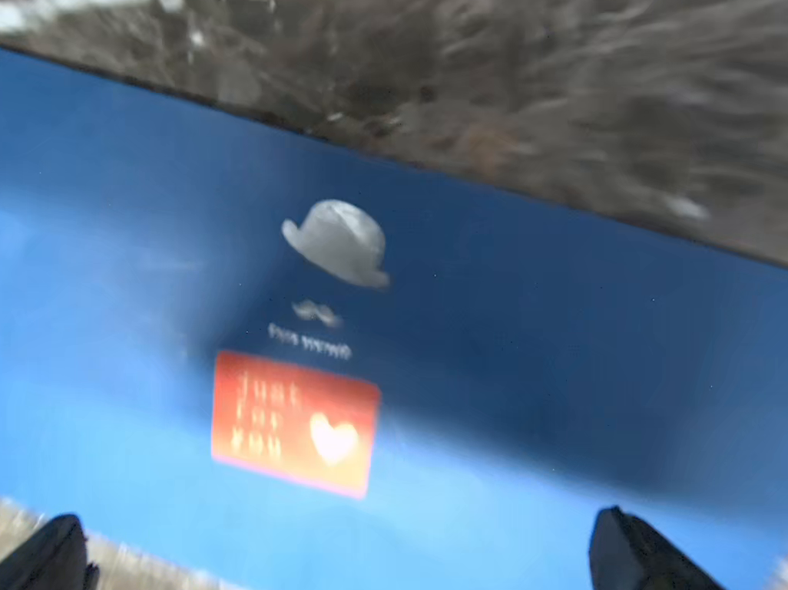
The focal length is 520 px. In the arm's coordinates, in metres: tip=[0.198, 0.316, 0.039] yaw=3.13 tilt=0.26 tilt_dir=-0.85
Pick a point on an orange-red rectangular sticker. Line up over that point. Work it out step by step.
Orange-red rectangular sticker: pixel (293, 414)
Going straight down, the gripper lands at: (360, 448)
Gap right in the image: about -0.016 m
Gap up in the image: about 0.007 m
Image right, in the arm's axes = (cos(yaw), sin(yaw)) = (cos(3.13), sin(3.13)) = (-1.000, 0.012)
Image up, in the arm's axes = (-sin(yaw), cos(yaw)) = (-0.012, -1.000)
Move = gap right * image right + gap up * image up = -0.016 * (-1.000, 0.012) + 0.007 * (-0.012, -1.000) = (0.016, -0.007) m
New position = tip + move = (0.198, 0.316) + (0.016, -0.007) = (0.214, 0.309) m
Distance to move = sqrt(0.016^2 + (-0.007)^2) = 0.017 m
Lined up before the move (within 0.02 m)? 0.017 < 0.02, so yes
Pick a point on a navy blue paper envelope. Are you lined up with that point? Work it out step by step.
Navy blue paper envelope: pixel (113, 242)
Going straight down, the gripper lands at: (360, 448)
Gap right in the image: about -0.055 m
Gap up in the image: about 0.043 m
Image right, in the arm's axes = (cos(yaw), sin(yaw)) = (cos(3.13), sin(3.13)) = (-1.000, 0.012)
Image up, in the arm's axes = (-sin(yaw), cos(yaw)) = (-0.012, -1.000)
Move = gap right * image right + gap up * image up = -0.055 * (-1.000, 0.012) + 0.043 * (-0.012, -1.000) = (0.054, -0.044) m
New position = tip + move = (0.198, 0.316) + (0.054, -0.044) = (0.252, 0.272) m
Distance to move = sqrt(0.054^2 + (-0.044)^2) = 0.070 m
Lined up (within 0.02 m)? 0.070 >= 0.02, so no
